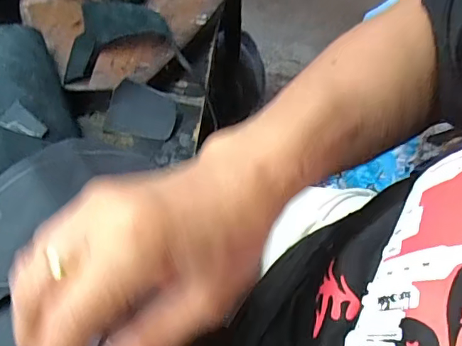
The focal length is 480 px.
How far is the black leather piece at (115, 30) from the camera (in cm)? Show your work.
Edges: (63, 84), (180, 50)
Physical span: about 9.7 cm
Span in the image = sqrt((180 - 63)^2 + (84 - 50)^2) = 122 px
Depth = focal length * physical span / span in the image = 480 * 9.7 / 122 = 38.2 cm
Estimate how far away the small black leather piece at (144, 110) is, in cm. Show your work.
Edges: (109, 104), (176, 120)
Physical span: about 5.5 cm
Span in the image = sqrt((176 - 109)^2 + (120 - 104)^2) = 69 px
Depth = focal length * physical span / span in the image = 480 * 5.5 / 69 = 38.3 cm
